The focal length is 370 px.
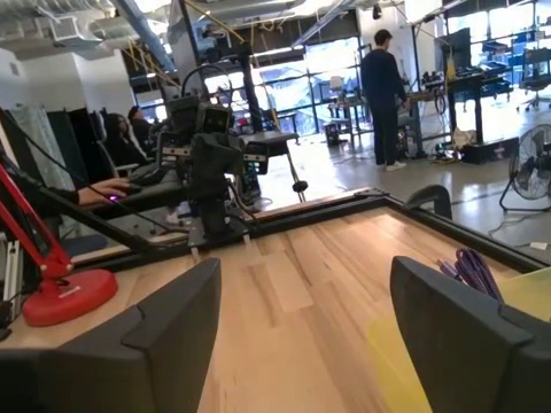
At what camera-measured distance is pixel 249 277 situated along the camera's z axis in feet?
1.971

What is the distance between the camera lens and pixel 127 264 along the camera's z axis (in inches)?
29.10

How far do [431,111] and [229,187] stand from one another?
4.884 meters

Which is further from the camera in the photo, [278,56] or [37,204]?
[278,56]

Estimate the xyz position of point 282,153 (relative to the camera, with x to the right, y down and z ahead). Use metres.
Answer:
(0.025, -0.185, 1.300)

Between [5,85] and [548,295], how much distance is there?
238.80 inches

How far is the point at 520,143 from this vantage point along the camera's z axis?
288.5 centimetres

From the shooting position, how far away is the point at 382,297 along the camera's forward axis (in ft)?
1.540

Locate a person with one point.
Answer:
(382, 79)

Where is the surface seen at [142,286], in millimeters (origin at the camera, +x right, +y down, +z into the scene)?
(-232, 139, 647)

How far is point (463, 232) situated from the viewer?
576mm

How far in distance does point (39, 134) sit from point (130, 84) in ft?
4.501

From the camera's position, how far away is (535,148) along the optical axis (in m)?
2.837

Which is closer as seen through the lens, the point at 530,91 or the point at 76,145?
the point at 530,91

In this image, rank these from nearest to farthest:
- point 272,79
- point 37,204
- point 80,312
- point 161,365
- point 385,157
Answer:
point 161,365, point 80,312, point 37,204, point 385,157, point 272,79

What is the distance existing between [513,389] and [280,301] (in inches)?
18.17

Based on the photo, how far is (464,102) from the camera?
14.438 ft

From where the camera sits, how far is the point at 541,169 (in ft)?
9.225
